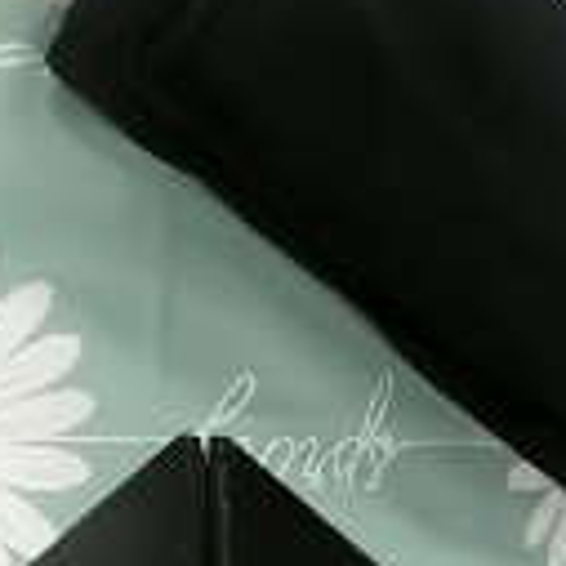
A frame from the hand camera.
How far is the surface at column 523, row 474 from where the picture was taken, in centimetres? It's about 45.7 centimetres away.
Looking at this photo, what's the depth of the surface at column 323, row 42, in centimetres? Approximately 35.8 centimetres.
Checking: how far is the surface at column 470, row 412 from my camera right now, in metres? It's roughly 0.436 metres from the lens.
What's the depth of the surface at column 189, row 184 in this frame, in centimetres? About 35.9 centimetres.
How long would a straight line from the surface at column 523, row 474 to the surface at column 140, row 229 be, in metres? ~0.208 metres
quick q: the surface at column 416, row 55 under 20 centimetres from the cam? No
